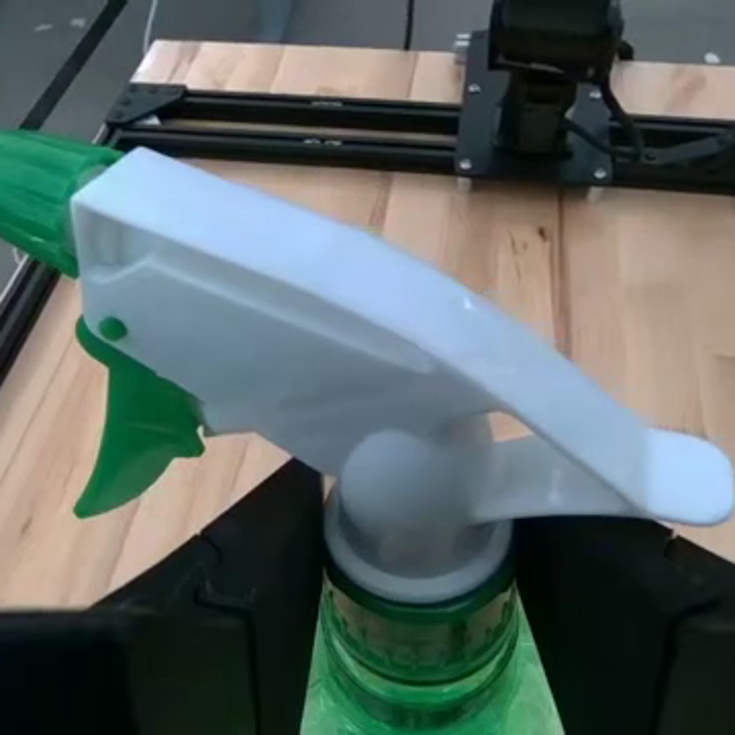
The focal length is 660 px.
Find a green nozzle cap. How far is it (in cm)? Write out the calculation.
Location: (29, 170)
Endpoints: (14, 243), (53, 137)
Apparent size = sqrt((53 - 14)**2 + (243 - 137)**2) = 113 px
Real size ~ 1.3 cm
Distance = focal length * real size / apparent size = 660 * 1.3 / 113 = 7.6 cm
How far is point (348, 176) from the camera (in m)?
0.573
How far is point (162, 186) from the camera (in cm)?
7.3
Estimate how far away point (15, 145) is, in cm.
7.6
